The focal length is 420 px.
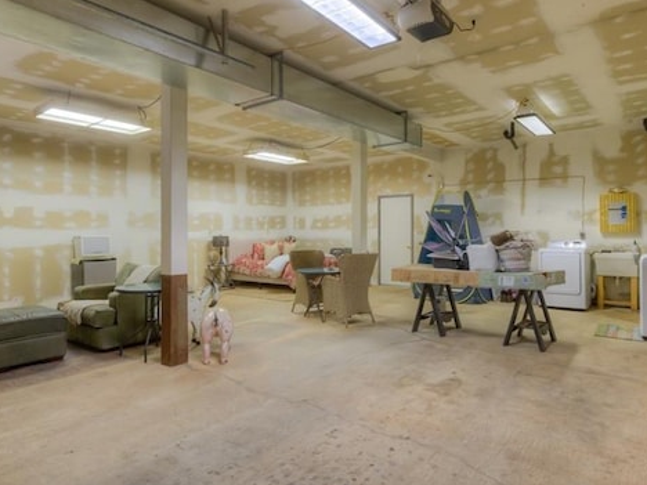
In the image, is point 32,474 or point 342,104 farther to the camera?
point 342,104

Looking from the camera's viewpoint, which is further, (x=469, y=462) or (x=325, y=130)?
(x=325, y=130)

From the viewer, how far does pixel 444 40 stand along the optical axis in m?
3.51

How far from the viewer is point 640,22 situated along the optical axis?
123 inches

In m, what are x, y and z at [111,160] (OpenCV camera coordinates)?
(-3.62, -1.40, 7.48)

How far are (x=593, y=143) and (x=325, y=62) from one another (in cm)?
494

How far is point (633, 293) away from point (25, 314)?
296 inches

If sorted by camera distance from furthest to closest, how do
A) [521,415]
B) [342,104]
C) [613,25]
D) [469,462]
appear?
[342,104], [613,25], [521,415], [469,462]

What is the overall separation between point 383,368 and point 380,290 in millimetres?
4857

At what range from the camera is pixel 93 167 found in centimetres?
725

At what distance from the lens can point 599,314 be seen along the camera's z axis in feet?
18.9

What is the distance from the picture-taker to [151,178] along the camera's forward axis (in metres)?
8.00

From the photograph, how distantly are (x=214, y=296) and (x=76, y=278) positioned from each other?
126 inches

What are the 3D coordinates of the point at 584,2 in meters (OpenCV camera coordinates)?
(1.83, -1.69, 2.88)

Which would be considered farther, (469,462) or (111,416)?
(111,416)

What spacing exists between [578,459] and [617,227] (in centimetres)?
540

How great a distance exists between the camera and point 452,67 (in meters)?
4.10

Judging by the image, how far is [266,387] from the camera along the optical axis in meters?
3.26

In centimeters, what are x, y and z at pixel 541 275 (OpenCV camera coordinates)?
(210, 32, 397)

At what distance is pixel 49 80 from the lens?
15.1 feet

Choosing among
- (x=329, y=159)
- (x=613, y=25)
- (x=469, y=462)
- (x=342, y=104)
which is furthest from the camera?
(x=329, y=159)

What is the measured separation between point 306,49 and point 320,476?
3306 mm

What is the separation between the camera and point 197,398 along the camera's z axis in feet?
10.1
